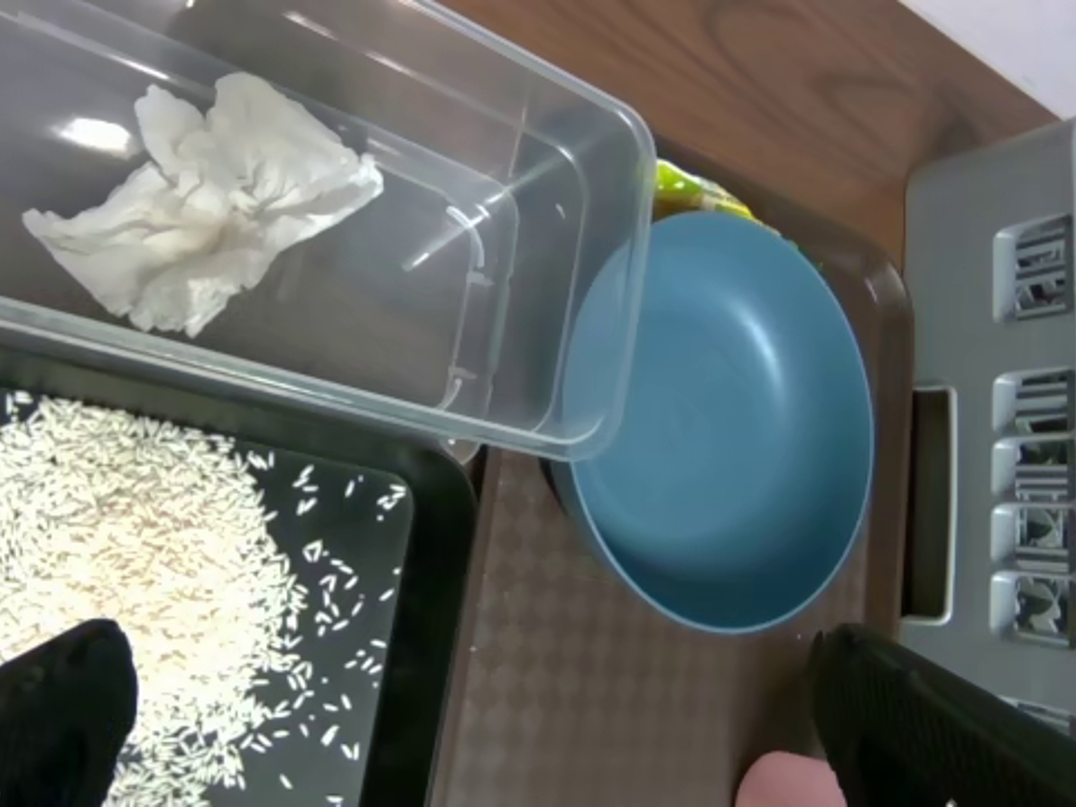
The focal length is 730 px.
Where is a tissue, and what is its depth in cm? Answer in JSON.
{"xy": [200, 198], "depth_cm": 26.2}
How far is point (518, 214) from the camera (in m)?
0.332
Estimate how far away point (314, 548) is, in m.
0.299
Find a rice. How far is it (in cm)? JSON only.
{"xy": [66, 563], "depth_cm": 25.7}
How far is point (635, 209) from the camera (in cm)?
26.3
